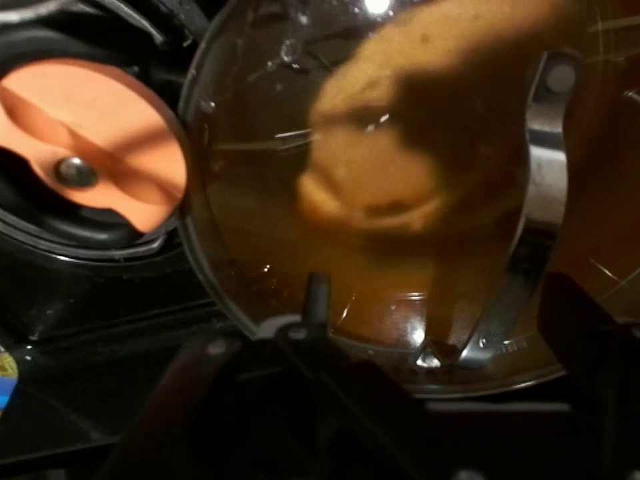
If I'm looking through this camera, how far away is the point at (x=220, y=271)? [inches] around 7.7 inches
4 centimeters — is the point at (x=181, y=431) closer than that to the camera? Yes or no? no
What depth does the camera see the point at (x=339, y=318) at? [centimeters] around 21.7 centimeters
